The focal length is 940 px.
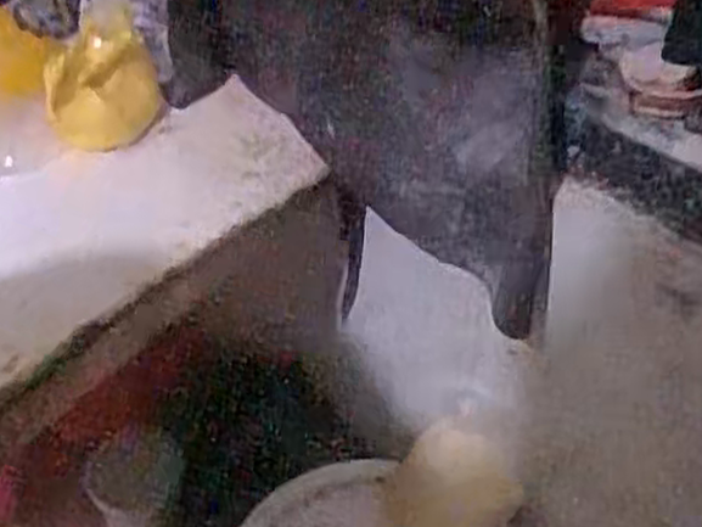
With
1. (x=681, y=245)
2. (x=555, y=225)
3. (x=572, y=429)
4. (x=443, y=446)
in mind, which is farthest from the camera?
(x=443, y=446)

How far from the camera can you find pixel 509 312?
0.778 metres

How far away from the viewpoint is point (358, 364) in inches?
37.26

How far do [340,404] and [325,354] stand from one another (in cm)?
5.7

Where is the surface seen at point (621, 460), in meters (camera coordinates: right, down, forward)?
(0.212, 0.156, 0.776)

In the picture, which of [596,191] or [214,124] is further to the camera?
[214,124]

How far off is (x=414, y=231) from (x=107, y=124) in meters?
0.269

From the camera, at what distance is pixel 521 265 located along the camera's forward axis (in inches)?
29.30

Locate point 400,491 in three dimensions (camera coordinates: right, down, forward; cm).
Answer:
(4.8, 22.4, 94.5)

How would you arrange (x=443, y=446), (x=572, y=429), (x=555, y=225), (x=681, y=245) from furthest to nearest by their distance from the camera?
(x=443, y=446) > (x=572, y=429) > (x=555, y=225) > (x=681, y=245)

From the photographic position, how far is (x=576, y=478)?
0.821m

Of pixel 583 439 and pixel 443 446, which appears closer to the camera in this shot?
pixel 583 439

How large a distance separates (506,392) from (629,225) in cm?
23.0

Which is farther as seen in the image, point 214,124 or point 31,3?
point 31,3

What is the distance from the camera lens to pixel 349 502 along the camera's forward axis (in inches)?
37.70

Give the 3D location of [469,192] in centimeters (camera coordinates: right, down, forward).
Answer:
(8.9, -5.4, 73.5)

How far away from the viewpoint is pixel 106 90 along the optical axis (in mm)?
786

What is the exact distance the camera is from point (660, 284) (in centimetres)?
66.1

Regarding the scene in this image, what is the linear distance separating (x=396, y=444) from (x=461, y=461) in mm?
69

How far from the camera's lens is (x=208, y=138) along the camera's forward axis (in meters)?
0.769

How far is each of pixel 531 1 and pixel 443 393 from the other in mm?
369

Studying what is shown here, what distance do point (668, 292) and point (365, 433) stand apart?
38.5cm

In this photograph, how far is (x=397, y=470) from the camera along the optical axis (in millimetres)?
945
